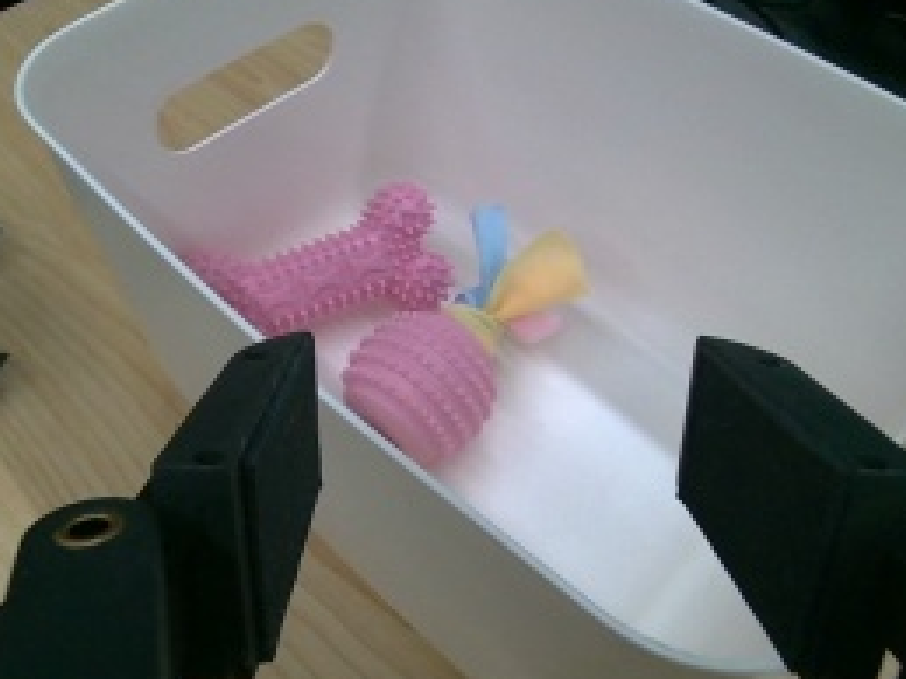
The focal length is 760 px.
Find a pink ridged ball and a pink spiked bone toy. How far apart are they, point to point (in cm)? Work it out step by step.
Pink ridged ball: pixel (418, 376), depth ≈ 27.6 cm
Pink spiked bone toy: pixel (365, 264), depth ≈ 31.7 cm
Offset in the image plane ≈ 5.2 cm
Depth offset = 31.7 − 27.6 = 4.1 cm
Total distance = √(offset in the image plane² + depth offset²) = √(5.2² + 4.1²) = 6.6 cm
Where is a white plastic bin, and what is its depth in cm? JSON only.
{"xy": [792, 218], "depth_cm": 25.9}
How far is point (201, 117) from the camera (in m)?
0.431
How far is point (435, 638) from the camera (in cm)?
24.1
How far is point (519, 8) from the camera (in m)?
0.291
